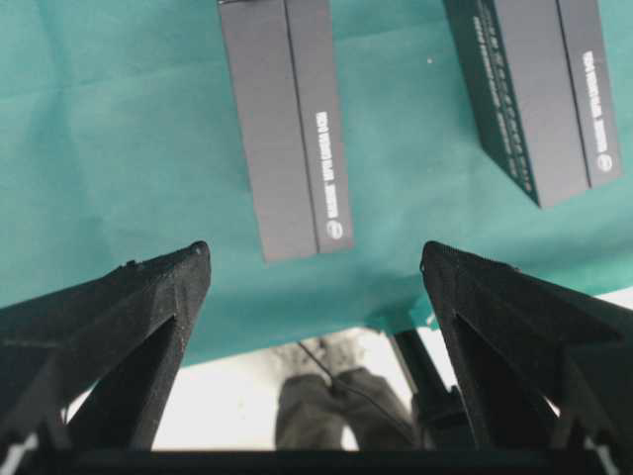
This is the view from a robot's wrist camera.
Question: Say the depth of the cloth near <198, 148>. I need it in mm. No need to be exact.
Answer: 413

